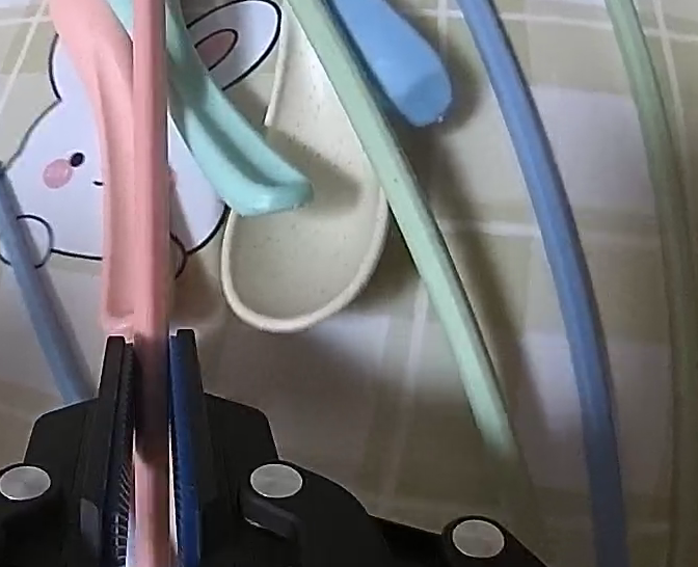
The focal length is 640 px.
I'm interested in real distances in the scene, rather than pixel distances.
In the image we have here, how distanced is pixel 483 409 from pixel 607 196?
0.058 metres

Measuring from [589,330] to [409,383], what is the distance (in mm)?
41

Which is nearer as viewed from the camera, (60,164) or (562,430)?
(562,430)

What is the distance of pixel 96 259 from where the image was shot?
15.2 cm

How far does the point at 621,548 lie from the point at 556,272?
0.061 metres

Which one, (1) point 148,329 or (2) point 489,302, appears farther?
(2) point 489,302

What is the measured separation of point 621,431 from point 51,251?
0.476ft

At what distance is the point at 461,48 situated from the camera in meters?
0.160

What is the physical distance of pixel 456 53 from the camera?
16.0 cm

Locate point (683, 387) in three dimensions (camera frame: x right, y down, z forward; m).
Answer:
(0.077, 0.025, 0.130)

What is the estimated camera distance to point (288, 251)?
0.444 ft

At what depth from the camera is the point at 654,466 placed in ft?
0.410

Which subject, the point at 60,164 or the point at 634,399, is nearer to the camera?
the point at 634,399

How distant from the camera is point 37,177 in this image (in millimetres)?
161

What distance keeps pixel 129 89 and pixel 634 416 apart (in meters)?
0.144

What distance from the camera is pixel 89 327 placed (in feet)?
0.478

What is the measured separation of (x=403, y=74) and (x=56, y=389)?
108mm

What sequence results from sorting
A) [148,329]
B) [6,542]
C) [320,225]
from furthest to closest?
1. [320,225]
2. [148,329]
3. [6,542]

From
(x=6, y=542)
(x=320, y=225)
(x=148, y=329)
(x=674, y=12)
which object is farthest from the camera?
(x=674, y=12)

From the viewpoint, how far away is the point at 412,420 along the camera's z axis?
13.4 cm

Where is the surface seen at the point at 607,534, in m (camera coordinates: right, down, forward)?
(0.057, 0.052, 0.120)

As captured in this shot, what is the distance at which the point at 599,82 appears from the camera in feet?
0.503

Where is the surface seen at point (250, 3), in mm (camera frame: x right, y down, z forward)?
(-25, -81, 172)
